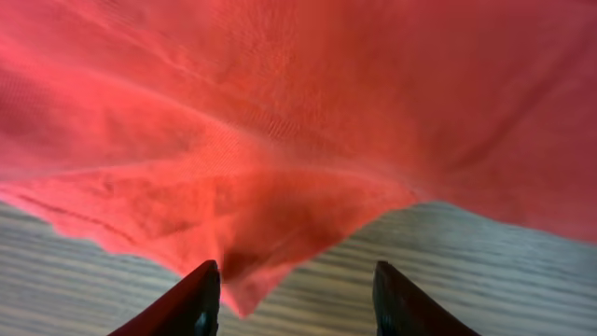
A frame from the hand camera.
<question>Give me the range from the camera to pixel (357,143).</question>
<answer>About 0.099 m</answer>
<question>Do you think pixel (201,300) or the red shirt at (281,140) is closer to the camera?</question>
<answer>Pixel (201,300)</answer>
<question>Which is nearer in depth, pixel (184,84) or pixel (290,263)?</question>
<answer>Pixel (184,84)</answer>
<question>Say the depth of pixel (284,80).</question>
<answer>About 0.094 m</answer>
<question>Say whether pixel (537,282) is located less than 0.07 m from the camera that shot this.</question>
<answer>Nope</answer>
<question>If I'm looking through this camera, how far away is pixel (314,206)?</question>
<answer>About 0.111 m</answer>
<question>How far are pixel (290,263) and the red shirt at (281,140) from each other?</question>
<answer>About 0.054 m</answer>
